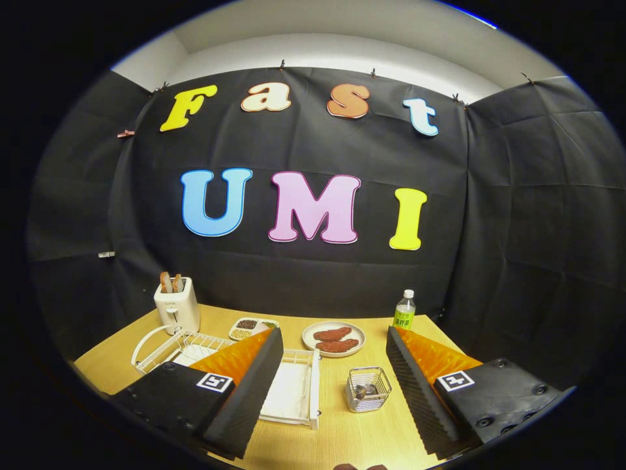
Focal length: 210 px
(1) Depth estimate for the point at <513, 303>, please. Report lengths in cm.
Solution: 55cm
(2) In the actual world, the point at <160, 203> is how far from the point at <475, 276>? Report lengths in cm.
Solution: 150cm
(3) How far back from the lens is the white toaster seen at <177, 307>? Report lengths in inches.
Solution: 20in
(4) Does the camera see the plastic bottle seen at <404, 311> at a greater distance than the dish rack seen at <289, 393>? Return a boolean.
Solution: true
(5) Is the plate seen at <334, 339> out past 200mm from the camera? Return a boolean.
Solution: true
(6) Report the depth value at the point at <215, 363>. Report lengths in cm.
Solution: 9cm
